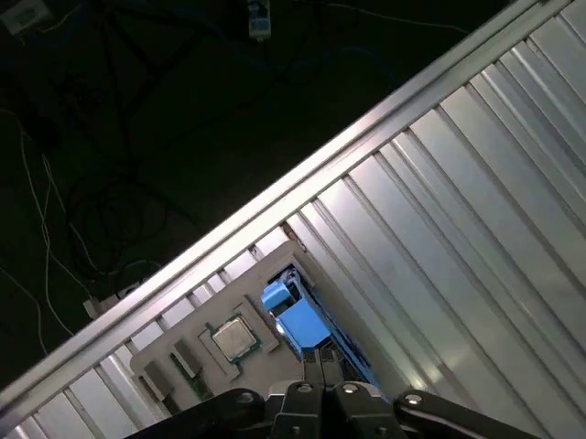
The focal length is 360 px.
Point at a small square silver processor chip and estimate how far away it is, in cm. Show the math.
Location: (233, 337)
Edges: (224, 324), (244, 353)
Size in pixels = √((244 − 224)² + (353 − 324)²) = 35 px
Real size ≈ 3.4 cm
Distance from the camera = focal length × real size / size in pixels = 360 × 3.4 / 35 = 35.0 cm
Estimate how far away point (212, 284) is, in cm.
36.7
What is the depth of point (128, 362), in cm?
36.4
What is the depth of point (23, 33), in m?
1.211
